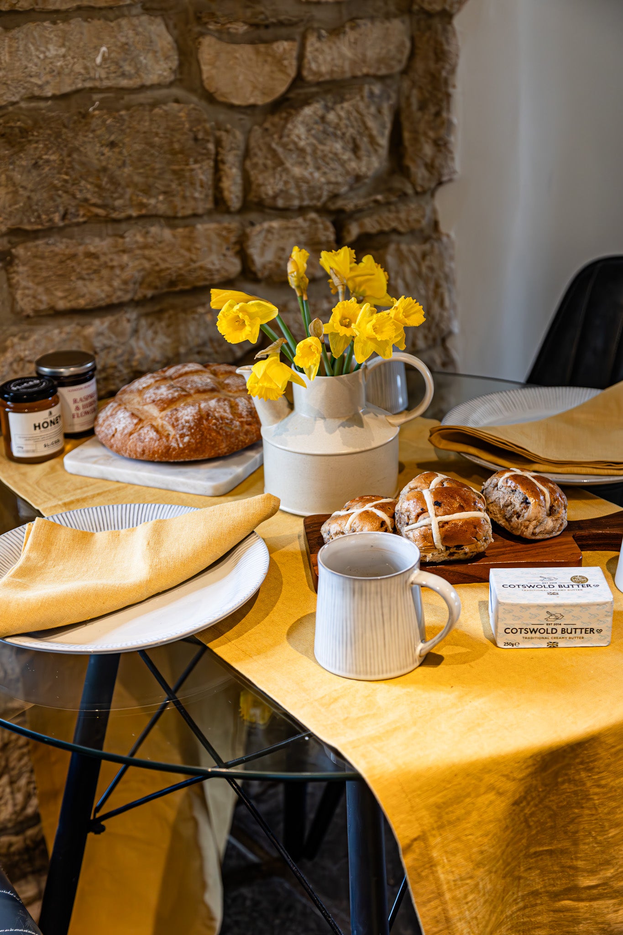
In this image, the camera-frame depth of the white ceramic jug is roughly 1.27 metres.
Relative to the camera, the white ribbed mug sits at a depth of 1.02 metres.
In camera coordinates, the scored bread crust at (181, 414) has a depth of 1.43 metres.
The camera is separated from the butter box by 1.07 metres.
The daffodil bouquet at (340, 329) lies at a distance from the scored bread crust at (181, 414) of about 0.30 metres.
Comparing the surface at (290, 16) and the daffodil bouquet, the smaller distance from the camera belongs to the daffodil bouquet.
